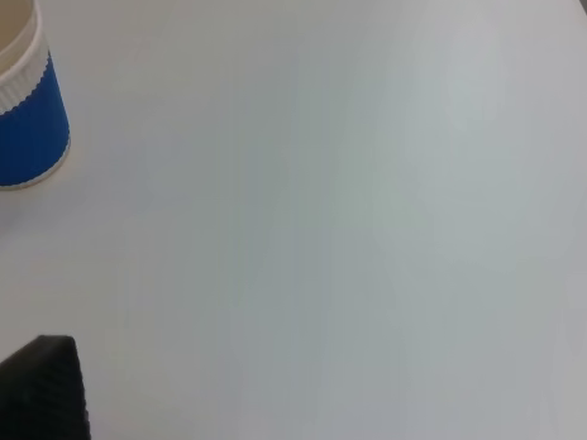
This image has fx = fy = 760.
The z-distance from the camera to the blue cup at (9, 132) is 0.356 meters.
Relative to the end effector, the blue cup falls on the left.
